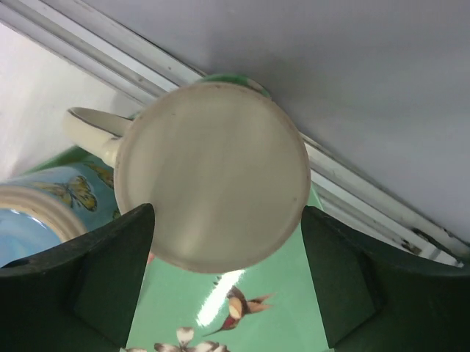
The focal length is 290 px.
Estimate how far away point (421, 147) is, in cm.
26.7
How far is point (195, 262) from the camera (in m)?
0.153
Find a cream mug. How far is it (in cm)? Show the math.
Location: (214, 154)
Edge pixels: (116, 196), (307, 158)
Apparent size = √((307 − 116)² + (196 − 158)²) = 195 px
Physical size ≈ 9.8 cm
Depth = focal length × physical size / apparent size = 290 × 9.8 / 195 = 14.6 cm
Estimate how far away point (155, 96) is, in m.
0.248
